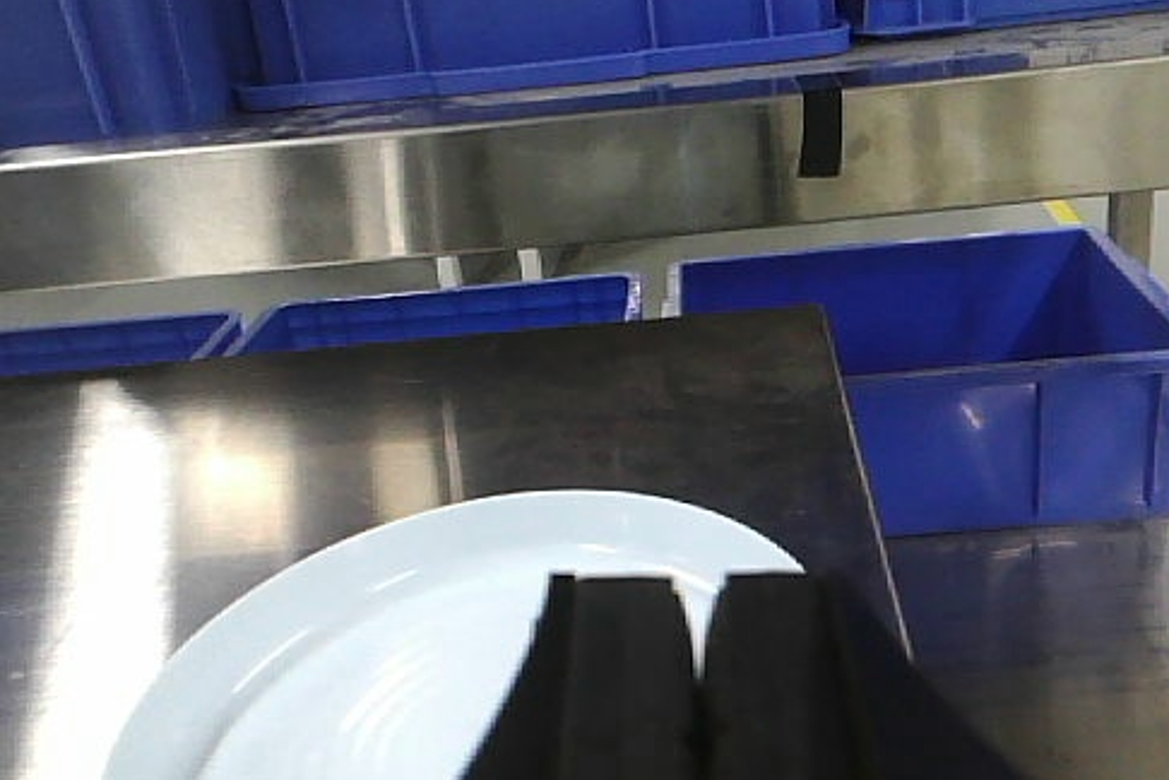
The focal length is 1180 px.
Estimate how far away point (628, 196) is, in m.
0.540
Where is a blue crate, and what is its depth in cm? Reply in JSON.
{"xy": [999, 432], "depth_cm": 104.8}
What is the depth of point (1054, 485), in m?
1.075
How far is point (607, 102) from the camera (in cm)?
55.3
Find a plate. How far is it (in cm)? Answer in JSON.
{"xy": [299, 742], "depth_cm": 32.4}
